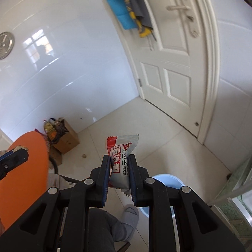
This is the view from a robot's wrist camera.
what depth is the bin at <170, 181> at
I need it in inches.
I'd estimate 23.1 in.
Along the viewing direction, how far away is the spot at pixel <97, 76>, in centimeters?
The depth is 118.2 cm.
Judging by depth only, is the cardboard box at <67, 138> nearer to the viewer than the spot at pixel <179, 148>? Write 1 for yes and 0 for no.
0
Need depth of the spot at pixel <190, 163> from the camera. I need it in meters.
Looks like 0.804 m.
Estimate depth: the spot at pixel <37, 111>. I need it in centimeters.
Somewhere near 102.7 cm.
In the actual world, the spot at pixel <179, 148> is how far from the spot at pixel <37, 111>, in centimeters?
About 145.2 cm, straight-line.
